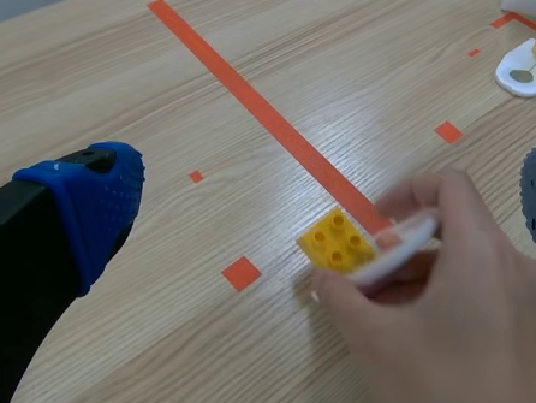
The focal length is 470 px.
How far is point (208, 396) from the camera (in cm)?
27.4
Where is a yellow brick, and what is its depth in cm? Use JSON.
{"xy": [333, 243], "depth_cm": 29.2}
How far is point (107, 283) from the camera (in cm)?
31.6
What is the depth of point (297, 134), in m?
0.406
